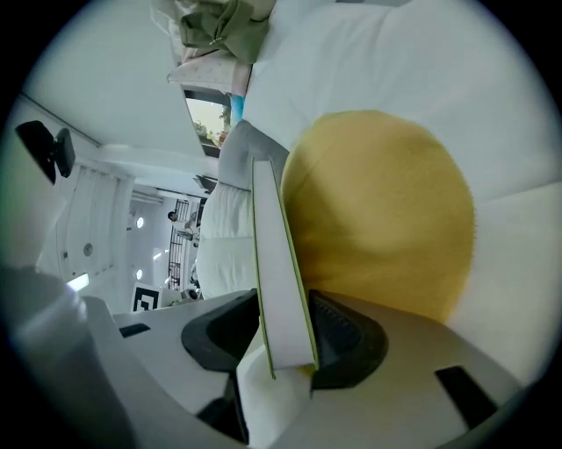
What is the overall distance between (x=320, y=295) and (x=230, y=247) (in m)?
0.39

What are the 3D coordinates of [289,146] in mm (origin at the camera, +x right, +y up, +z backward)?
(18, 201, -308)

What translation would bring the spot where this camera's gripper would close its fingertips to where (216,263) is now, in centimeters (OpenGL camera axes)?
(-21.5, -7.8, -30.6)

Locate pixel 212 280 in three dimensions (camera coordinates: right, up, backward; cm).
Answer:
(-23.7, -18.7, -39.9)

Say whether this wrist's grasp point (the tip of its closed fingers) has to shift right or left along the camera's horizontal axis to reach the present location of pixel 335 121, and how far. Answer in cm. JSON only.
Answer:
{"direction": "right", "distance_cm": 7.2}

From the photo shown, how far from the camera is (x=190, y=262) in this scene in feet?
15.45

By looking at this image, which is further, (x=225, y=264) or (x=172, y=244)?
(x=172, y=244)

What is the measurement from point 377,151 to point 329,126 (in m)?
0.08

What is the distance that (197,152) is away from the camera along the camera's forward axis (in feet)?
3.93

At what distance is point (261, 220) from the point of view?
0.11 meters

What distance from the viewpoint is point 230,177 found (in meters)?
0.44

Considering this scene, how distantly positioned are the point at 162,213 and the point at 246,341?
23.573ft

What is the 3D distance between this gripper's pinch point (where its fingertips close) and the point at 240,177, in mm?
396

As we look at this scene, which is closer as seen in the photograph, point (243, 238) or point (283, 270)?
point (283, 270)

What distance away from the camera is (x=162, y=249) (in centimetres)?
489.6

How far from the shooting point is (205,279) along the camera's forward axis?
16.44 inches

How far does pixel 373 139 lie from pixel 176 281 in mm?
7319

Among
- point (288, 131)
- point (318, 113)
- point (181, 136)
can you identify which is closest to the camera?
point (318, 113)

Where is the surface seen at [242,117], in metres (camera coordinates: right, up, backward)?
(-0.136, 0.373, -0.374)

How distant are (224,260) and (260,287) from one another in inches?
14.76

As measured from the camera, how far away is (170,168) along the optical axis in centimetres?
121.2

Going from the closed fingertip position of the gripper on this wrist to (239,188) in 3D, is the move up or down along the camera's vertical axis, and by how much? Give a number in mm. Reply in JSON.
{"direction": "up", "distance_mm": 180}

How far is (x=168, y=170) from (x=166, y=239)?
216.96 inches

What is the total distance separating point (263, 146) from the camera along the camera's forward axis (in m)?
0.35

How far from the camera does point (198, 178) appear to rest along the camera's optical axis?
3.940 ft

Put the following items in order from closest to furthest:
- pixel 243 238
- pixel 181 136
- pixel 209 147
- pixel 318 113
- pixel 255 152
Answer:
pixel 318 113, pixel 255 152, pixel 243 238, pixel 181 136, pixel 209 147

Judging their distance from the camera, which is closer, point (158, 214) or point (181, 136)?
point (181, 136)
